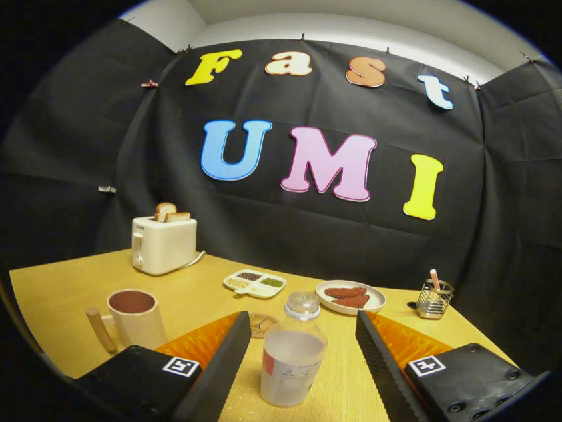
[INFO] the bottle seen at (293, 356) depth from viewpoint: 14 centimetres
[INFO] camera distance difference the tabletop seen at (196, 289) vs the coaster seen at (262, 324): 13 centimetres
[INFO] the surface at (405, 154) or the surface at (136, 299) farther away: The surface at (405, 154)
[INFO] far object the surface at (421, 239) vs the surface at (235, 145): The surface at (235, 145)
[INFO] the tabletop seen at (196, 289) to the bottle seen at (293, 356) straight line: 41 centimetres
[INFO] farther from lens, the surface at (353, 300) or the surface at (361, 117): The surface at (361, 117)
